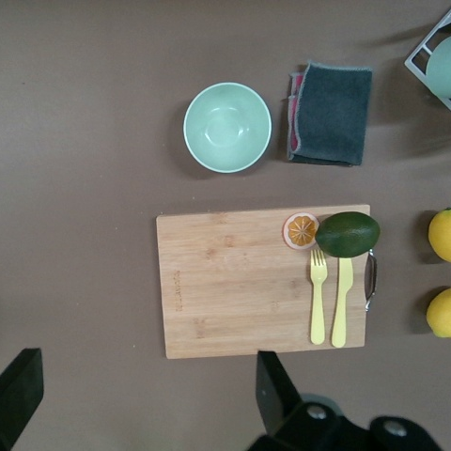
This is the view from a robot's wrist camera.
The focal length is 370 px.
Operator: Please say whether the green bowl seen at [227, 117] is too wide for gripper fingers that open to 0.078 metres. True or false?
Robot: true
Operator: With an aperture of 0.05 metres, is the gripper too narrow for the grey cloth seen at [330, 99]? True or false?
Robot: true
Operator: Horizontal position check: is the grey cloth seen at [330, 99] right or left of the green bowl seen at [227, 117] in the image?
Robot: right
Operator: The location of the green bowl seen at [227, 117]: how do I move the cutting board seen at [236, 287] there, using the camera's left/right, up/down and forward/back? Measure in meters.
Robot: 0.020 metres to the left, 0.254 metres up and 0.049 metres back
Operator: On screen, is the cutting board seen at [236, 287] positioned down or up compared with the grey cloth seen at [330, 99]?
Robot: down
